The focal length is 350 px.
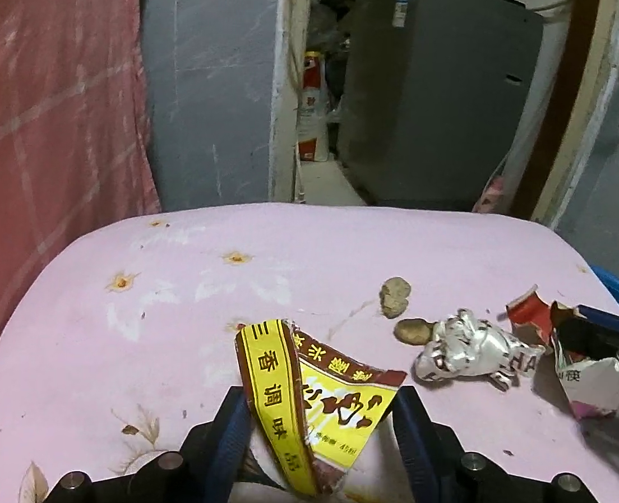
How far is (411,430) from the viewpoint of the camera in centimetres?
8.6

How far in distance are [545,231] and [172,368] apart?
32.5 cm

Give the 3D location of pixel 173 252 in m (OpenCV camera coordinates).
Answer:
(-0.081, -0.002, 0.195)

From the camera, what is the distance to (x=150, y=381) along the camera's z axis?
0.130 metres

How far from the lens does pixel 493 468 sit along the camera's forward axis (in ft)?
0.205

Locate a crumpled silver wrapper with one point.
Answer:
(471, 350)

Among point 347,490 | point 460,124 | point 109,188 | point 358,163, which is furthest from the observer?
point 358,163

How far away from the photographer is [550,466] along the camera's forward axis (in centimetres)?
10.3

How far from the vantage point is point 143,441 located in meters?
0.107

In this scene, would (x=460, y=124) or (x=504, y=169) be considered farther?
(x=504, y=169)

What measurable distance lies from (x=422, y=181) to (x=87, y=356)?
1131 millimetres

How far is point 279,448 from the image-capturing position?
3.70 inches

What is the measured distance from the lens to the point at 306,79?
134.6 cm

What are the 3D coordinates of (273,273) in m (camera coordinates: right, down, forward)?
(-0.020, 0.012, 0.196)

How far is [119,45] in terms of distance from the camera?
12.25 inches

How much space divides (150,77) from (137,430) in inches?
21.19

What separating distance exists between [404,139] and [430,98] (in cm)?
15.8

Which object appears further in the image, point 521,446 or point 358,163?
point 358,163
